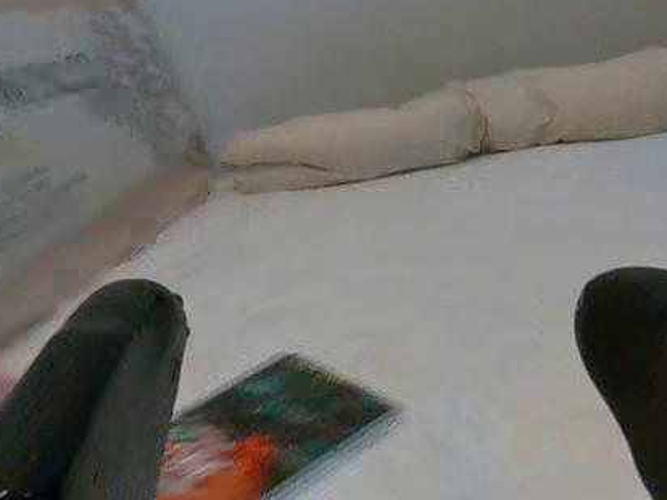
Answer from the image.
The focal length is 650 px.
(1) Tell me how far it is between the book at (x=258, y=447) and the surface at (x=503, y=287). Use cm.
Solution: 31.9 cm
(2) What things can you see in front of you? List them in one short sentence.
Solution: I can see a dark rectangular item like a book with an orange patch, a long beige fabric roll, a white surface, a grey wall and my two dark gripper fingers.
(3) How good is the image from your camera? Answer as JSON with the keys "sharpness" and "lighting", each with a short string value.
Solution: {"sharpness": "blurry", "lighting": "dim"}
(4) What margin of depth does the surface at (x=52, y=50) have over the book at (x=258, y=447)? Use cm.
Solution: 62.3 cm
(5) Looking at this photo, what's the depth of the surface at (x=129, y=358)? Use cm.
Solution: 7.7 cm
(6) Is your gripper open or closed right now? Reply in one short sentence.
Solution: My gripper is open.
